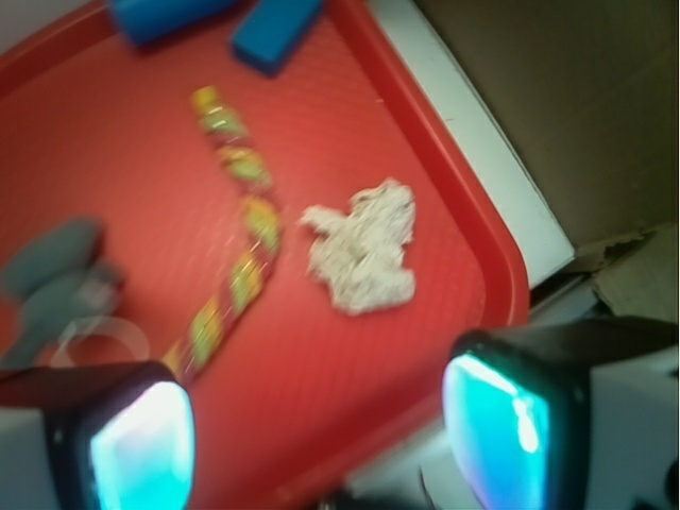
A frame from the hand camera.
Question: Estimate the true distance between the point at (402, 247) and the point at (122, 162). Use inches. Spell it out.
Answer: six inches

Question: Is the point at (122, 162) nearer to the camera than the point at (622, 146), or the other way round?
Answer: the point at (622, 146)

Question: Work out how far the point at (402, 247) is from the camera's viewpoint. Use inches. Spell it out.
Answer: eight inches

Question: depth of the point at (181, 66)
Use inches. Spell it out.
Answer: eight inches

